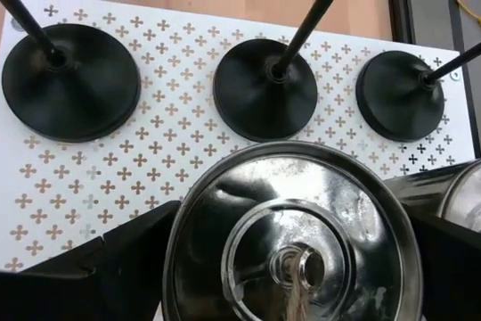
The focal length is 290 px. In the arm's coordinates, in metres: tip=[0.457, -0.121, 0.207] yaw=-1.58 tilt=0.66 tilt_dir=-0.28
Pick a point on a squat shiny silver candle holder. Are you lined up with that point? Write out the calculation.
Squat shiny silver candle holder: pixel (292, 241)
Where the gripper would land if lowered vertically: (279, 211)
Gap right in the image ≈ -0.006 m (measured parallel to the ground, though from here the point appears right of the landing spot)
Gap up in the image ≈ -0.012 m
Image right, in the arm's axes = (cos(yaw), sin(yaw)) = (cos(-1.58), sin(-1.58)) = (-0.009, -1.000)
Image up, in the arm's axes = (-sin(yaw), cos(yaw)) = (1.000, -0.009)
Move = gap right × image right + gap up × image up = -0.006 × (-0.009, -1.000) + (-0.012) × (1.000, -0.009) = (-0.012, 0.006) m
New position = tip + move = (0.457, -0.121) + (-0.012, 0.006) = (0.445, -0.115) m
Length of the move = √((-0.012)² + 0.006²) = 0.013 m
Lined up (within 0.02 m)? 0.013 < 0.02, so yes
